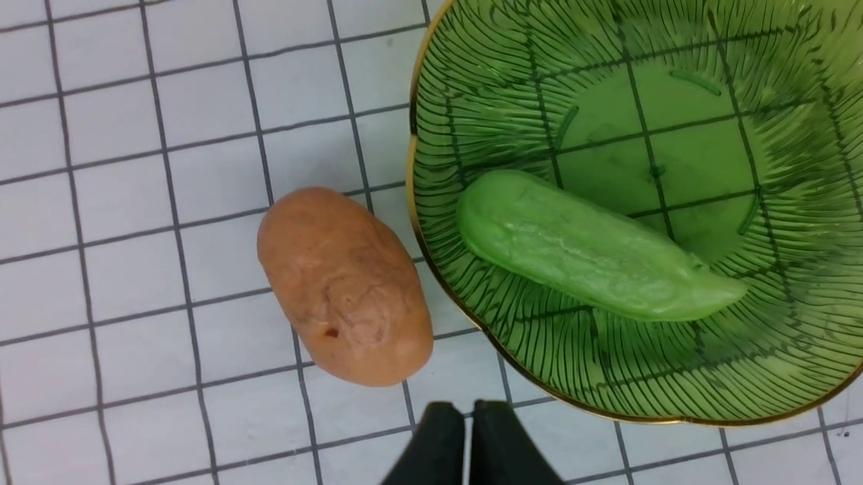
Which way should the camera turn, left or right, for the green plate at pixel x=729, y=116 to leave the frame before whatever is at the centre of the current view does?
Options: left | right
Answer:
left
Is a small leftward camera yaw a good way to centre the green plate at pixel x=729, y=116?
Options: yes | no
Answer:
no
